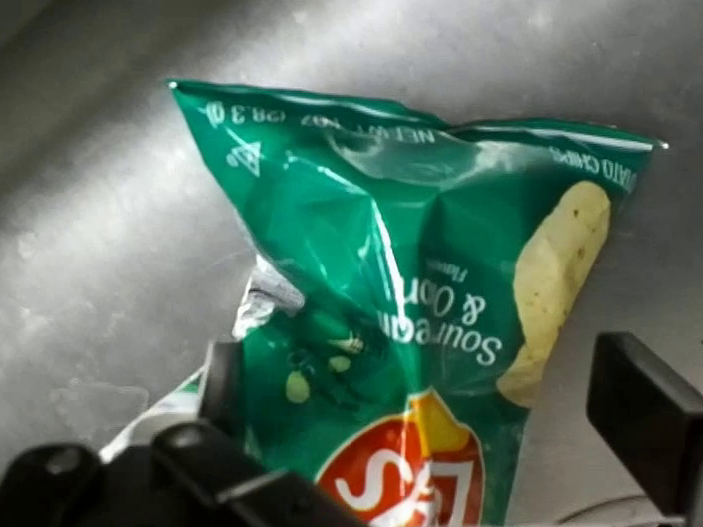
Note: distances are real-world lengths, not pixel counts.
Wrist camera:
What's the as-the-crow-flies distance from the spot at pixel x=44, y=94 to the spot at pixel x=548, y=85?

0.148 m

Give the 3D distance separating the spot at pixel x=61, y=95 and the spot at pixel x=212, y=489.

0.162 m

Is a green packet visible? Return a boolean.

true

